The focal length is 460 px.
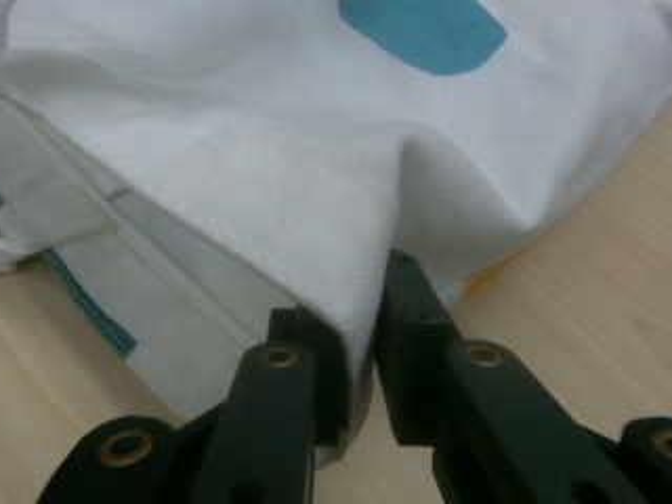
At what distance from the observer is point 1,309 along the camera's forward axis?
0.510 feet

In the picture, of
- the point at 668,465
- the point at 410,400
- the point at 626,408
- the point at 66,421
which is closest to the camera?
the point at 668,465

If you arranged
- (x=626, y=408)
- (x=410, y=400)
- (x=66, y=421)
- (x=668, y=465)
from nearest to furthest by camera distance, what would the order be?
(x=668, y=465) → (x=410, y=400) → (x=66, y=421) → (x=626, y=408)

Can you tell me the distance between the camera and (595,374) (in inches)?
8.45

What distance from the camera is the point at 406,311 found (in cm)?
7.9

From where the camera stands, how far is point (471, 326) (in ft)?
0.679

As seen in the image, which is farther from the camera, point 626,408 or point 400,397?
point 626,408

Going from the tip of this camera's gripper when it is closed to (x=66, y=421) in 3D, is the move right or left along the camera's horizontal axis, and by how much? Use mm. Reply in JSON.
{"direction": "left", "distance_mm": 93}

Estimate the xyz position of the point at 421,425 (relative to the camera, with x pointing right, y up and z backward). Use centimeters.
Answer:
(1.4, -2.9, -7.8)

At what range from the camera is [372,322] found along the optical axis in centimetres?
8.7

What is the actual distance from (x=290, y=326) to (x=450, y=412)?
0.031 metres

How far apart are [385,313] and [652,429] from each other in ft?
0.134

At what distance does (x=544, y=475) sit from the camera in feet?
0.162

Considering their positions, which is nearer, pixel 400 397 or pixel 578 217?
pixel 400 397

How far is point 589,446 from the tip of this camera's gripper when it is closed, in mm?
67

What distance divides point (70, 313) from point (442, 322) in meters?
0.144

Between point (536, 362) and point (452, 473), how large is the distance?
159mm

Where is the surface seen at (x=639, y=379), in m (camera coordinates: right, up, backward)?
(0.141, -0.059, -0.220)

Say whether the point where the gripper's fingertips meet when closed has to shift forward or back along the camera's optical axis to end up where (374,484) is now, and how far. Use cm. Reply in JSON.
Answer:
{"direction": "forward", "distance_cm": 5.6}

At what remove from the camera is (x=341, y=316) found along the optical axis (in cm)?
8.2

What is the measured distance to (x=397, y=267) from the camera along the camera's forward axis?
9.5cm

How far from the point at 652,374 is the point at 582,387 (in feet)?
0.134

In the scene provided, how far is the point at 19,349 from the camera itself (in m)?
0.152

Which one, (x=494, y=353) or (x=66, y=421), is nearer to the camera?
(x=494, y=353)

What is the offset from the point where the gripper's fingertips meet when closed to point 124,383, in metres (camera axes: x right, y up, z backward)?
(-0.077, -0.040, -0.045)

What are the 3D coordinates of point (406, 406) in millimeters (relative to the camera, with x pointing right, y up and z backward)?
(12, -26, -77)
